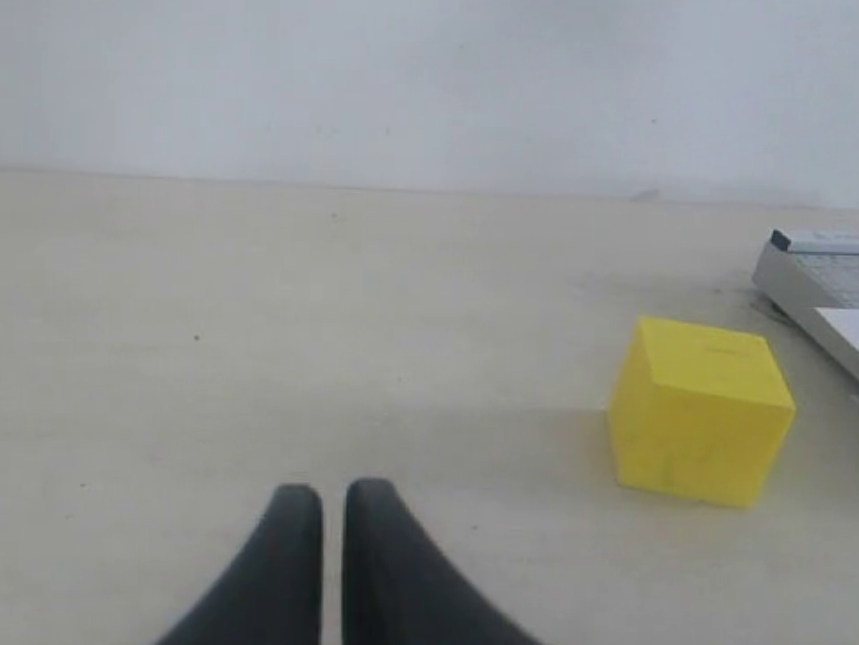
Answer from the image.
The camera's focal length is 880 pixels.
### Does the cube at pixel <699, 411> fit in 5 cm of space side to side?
No.

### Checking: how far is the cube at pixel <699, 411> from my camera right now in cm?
Around 39 cm.

